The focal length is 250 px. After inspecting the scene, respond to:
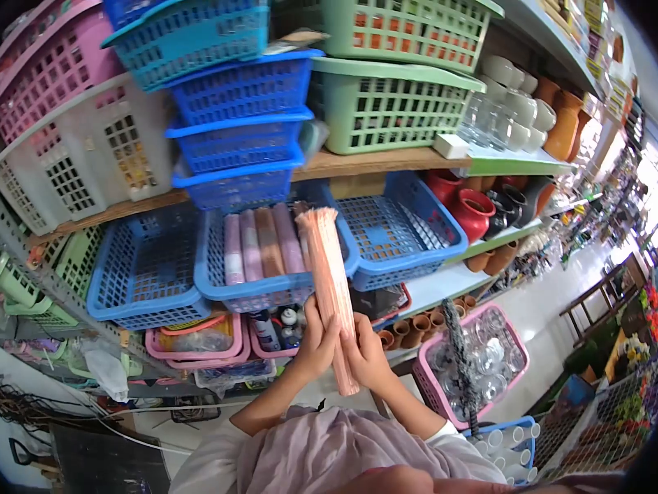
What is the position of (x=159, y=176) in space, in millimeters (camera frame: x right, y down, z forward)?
(-200, -84, 241)

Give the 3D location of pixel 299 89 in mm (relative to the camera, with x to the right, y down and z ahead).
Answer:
(-23, -131, 179)

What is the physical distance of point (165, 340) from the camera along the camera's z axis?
0.650 meters

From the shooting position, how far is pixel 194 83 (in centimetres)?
13.8

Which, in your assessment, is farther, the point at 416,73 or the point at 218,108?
the point at 416,73

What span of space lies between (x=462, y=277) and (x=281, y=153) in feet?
4.137

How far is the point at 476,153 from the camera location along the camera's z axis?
45.1cm

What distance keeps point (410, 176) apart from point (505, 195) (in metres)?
0.369

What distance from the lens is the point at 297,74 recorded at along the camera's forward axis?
0.165 meters

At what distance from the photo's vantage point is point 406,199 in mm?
771

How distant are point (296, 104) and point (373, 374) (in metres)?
0.359

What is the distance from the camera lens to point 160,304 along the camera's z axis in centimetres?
38.6

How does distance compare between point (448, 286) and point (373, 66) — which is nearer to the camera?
point (373, 66)

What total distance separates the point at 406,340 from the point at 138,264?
1.323 metres

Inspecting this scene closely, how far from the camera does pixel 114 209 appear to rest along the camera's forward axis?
24.6 centimetres

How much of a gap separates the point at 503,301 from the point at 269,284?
2.403 m

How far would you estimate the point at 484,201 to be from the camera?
25.96 inches

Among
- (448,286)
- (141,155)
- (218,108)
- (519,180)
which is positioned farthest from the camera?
(448,286)

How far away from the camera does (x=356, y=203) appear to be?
81.0 cm

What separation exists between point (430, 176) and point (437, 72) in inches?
20.10

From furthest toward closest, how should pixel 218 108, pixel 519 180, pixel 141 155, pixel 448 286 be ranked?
pixel 448 286
pixel 519 180
pixel 141 155
pixel 218 108

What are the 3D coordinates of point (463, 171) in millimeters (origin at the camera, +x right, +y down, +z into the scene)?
(260, -143, 418)

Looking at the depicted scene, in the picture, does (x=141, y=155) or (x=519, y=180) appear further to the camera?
(x=519, y=180)
